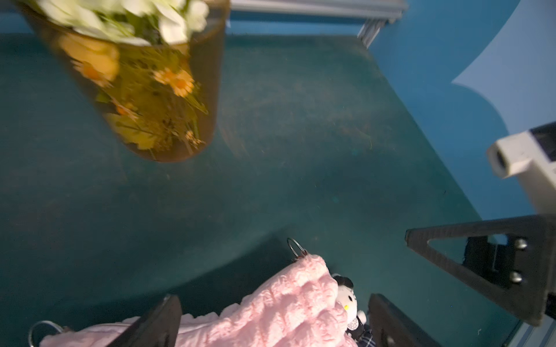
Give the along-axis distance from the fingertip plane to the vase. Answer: 124 mm
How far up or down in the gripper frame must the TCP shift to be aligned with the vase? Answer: 85 mm up
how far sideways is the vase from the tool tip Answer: 107 mm left
